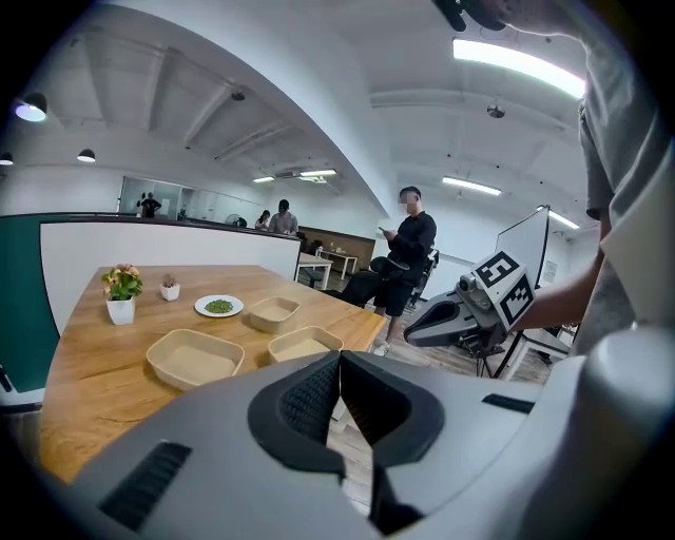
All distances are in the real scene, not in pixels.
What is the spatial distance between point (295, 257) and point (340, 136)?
5.179 feet

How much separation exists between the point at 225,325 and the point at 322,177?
4.99 m

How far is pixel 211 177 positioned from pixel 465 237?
8.29m

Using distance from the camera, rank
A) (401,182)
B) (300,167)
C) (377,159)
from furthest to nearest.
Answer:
(300,167), (401,182), (377,159)

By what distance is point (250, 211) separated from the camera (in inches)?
233.77

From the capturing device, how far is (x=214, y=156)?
4118 millimetres

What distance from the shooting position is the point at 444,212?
3.65 m

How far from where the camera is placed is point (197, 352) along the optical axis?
0.25m

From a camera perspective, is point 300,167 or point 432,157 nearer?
point 432,157

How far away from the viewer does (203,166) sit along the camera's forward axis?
3.94m

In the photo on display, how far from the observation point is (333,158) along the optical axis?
75.35 inches

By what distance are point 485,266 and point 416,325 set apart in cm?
14.1

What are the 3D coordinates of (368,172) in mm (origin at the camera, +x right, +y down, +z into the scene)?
(551, -1721, 2465)

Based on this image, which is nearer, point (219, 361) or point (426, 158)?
point (219, 361)

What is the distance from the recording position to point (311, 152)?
12.602 feet

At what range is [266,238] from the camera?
1182 millimetres

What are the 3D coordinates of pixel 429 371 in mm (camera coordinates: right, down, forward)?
(47, 50, 66)

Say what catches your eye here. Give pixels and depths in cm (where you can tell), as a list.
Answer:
- person (406, 254): 133.2 cm
- containers (195, 358)
